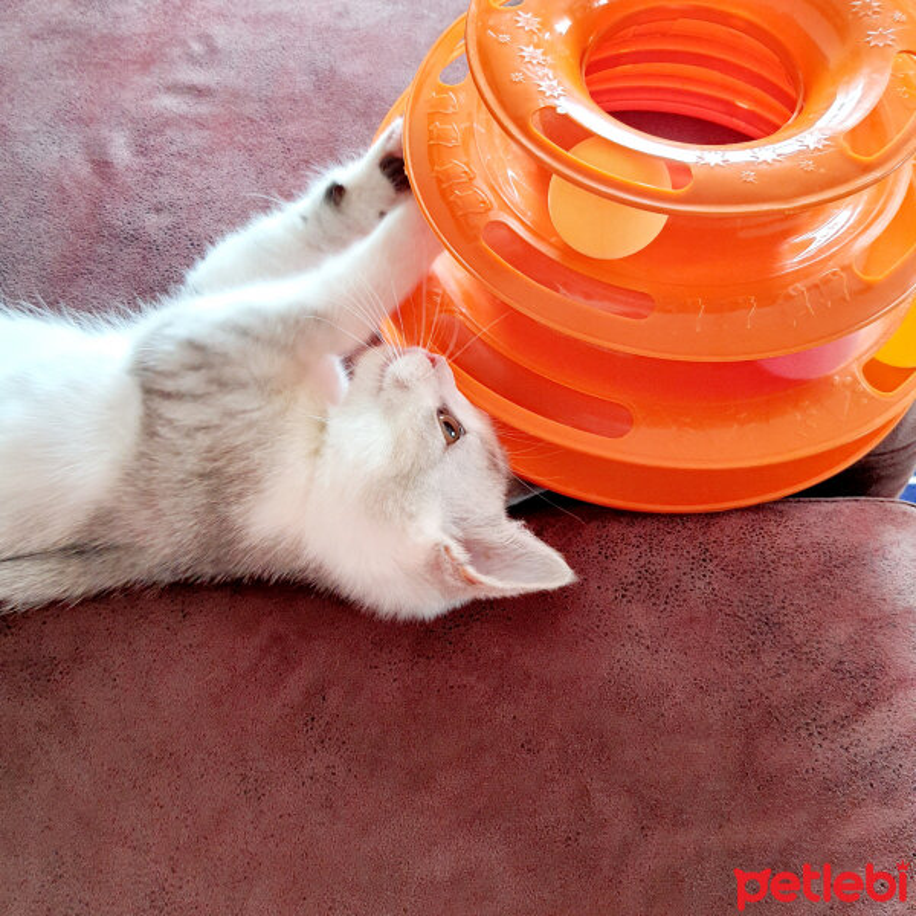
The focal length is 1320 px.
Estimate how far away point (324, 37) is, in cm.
59.9
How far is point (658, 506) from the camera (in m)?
0.450
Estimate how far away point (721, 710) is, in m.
0.400
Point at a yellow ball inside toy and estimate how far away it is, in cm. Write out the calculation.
Location: (602, 212)
Endpoints: (580, 252), (637, 153)
Apparent size = sqrt((637 - 580)**2 + (252 - 153)**2) = 114 px
Real size ~ 3.7 cm
Distance = focal length * real size / apparent size = 1320 * 3.7 / 114 = 42.8 cm
